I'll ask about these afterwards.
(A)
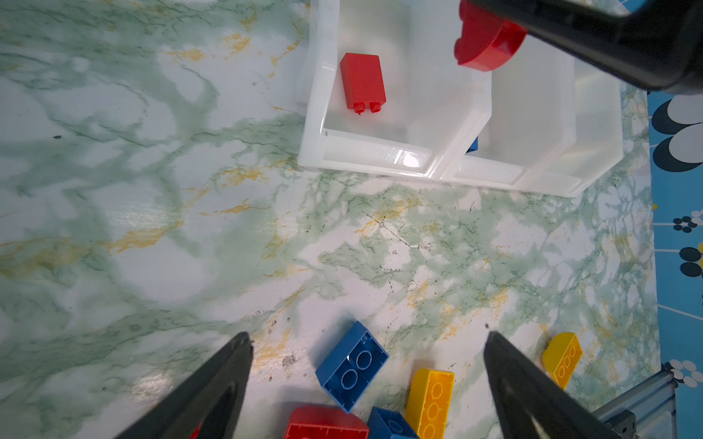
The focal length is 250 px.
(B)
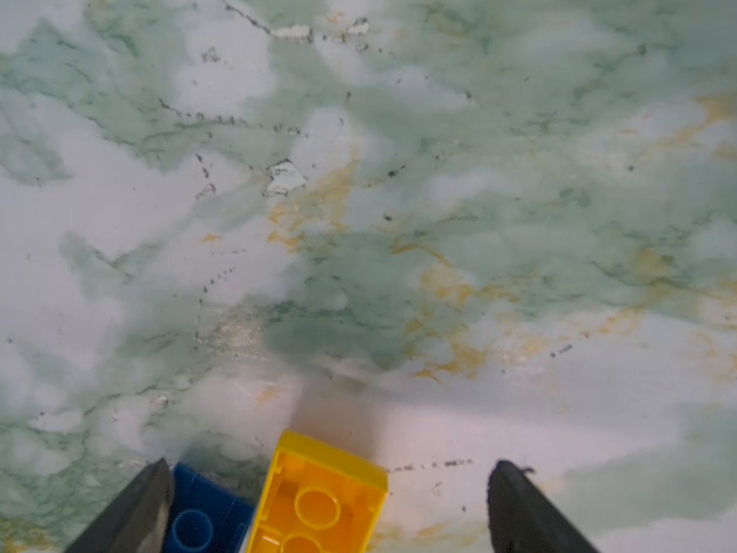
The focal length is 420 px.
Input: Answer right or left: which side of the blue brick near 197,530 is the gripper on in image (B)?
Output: right
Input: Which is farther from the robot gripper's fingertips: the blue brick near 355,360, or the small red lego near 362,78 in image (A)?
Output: the small red lego
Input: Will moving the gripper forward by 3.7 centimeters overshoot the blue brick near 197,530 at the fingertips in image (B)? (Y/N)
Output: Y
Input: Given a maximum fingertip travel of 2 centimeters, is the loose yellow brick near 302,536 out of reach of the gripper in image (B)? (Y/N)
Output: Y
